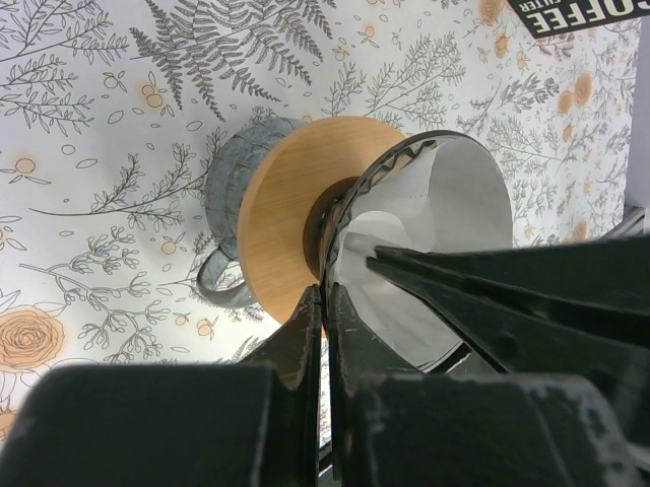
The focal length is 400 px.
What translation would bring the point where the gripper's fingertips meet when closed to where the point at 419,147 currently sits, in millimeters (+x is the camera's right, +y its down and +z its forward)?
(38, -59, 12)

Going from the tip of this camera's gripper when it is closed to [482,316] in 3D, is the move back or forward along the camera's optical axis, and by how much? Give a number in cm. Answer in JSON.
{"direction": "back", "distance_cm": 2.0}

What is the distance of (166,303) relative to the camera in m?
0.274

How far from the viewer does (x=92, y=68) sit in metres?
0.219

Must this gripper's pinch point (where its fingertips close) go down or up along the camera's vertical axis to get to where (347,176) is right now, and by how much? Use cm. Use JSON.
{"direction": "up", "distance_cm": 5.3}

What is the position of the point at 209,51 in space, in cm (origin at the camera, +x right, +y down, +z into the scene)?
(-7.7, -12.2, 24.9)

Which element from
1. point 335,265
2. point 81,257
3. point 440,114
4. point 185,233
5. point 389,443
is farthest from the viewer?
point 440,114

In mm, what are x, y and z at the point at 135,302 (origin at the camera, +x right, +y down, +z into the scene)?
(-130, 39, 263)

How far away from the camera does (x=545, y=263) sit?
0.383 ft

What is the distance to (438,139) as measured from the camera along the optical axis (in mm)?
166

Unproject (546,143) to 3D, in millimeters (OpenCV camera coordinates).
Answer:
(260, -122, 476)

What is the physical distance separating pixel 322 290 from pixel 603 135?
581 mm

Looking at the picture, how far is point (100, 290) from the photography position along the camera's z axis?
24.9 cm

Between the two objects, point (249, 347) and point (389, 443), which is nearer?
point (389, 443)

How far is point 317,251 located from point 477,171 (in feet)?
0.282

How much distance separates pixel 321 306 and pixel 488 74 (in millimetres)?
363

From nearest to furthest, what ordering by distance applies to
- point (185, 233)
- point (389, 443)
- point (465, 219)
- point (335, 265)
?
point (389, 443)
point (335, 265)
point (465, 219)
point (185, 233)

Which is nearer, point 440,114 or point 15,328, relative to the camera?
point 15,328

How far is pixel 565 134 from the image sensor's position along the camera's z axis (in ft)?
1.613

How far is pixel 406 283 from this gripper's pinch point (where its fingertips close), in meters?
0.034

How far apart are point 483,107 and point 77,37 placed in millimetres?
346

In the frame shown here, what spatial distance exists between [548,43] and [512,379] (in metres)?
0.511

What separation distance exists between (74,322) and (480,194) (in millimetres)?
251

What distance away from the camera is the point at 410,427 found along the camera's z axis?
3.0cm

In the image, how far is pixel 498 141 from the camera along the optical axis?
42.5cm

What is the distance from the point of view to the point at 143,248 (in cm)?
25.7

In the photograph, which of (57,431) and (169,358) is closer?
(57,431)
